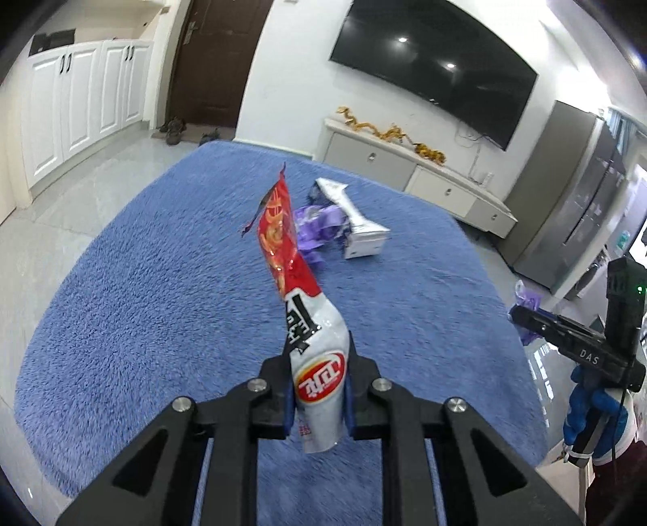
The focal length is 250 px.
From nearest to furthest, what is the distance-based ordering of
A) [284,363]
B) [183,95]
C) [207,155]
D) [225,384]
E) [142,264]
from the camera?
1. [284,363]
2. [225,384]
3. [142,264]
4. [207,155]
5. [183,95]

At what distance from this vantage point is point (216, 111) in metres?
1.87

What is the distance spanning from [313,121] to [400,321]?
166.6cm

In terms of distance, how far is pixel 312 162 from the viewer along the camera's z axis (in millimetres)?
499

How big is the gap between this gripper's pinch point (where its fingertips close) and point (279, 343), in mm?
74

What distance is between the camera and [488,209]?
162.4 cm

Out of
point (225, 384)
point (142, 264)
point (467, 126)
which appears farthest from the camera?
point (467, 126)

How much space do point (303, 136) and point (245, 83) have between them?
3.056 feet

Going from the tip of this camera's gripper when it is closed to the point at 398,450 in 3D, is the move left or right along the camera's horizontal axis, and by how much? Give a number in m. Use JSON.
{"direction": "right", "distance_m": 0.020}

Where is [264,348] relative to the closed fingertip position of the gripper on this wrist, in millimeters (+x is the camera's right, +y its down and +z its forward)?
(-43, 25, 55)

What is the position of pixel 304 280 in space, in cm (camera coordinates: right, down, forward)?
(-0.6, 0.3, 9.2)

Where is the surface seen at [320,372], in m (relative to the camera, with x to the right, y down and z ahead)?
(0.000, 0.035, 0.082)

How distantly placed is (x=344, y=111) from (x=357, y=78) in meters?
0.30

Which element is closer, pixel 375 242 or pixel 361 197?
pixel 375 242

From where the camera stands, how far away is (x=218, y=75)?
1612mm

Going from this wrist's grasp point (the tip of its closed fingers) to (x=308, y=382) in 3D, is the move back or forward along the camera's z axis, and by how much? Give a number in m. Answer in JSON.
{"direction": "back", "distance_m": 0.049}

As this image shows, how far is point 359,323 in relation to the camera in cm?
23.4

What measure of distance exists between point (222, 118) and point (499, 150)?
2540mm

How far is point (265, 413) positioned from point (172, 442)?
3.1 centimetres

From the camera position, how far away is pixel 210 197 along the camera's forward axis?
0.994 feet

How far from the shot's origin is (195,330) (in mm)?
175

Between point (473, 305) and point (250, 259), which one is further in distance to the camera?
point (473, 305)

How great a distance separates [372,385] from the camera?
7.6 cm

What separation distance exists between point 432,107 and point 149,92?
247.1 centimetres

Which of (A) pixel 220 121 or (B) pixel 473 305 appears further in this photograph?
(A) pixel 220 121

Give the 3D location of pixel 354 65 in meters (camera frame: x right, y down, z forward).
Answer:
(0.220, -1.306, 1.159)

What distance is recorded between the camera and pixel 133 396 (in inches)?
4.66
